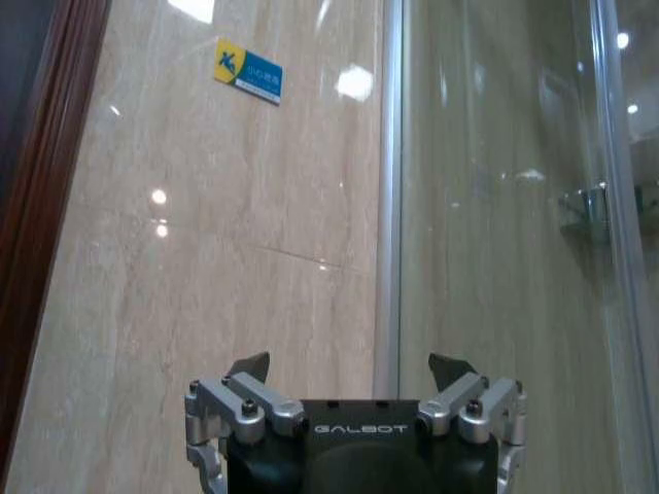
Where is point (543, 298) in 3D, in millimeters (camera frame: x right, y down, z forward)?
(263, 45, 417)

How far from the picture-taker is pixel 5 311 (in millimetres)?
395

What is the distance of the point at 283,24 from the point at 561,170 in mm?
530

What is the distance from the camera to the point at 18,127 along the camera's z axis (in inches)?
17.02

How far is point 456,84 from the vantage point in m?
0.636

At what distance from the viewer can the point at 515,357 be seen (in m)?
0.451

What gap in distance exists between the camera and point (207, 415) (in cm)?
14.4

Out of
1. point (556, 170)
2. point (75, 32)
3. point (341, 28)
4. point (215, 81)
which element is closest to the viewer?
point (556, 170)

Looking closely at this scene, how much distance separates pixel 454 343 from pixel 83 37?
0.647m

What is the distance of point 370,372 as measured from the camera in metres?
0.627

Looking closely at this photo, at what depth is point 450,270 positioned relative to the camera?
0.561 metres

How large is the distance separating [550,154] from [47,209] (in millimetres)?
657

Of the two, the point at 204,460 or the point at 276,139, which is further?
the point at 276,139

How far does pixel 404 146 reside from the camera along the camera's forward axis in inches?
28.18

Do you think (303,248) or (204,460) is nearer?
(204,460)

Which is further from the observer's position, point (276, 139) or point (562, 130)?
point (276, 139)

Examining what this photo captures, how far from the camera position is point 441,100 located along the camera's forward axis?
0.664m

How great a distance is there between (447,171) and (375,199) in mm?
157

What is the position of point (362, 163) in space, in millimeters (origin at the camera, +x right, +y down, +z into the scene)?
(63, -139, 710)

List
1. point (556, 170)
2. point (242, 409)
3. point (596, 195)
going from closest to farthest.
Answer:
point (242, 409) < point (596, 195) < point (556, 170)

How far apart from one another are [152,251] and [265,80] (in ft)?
1.013

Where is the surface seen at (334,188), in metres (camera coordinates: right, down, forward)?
(0.002, -0.092, 0.664)

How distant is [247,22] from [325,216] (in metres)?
0.312
